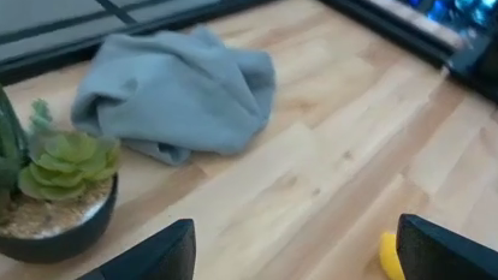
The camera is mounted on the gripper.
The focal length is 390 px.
[request] In the approach direction, what's the distance between the fingertips and the potted plant seen at column 22, row 180? Tell me briefly.
[reply] 13.8 centimetres in the pointing direction.
[request] Quick one: is the potted plant seen at column 22, row 180 leftward of the tool tip? Answer yes or no.
[reply] Yes.
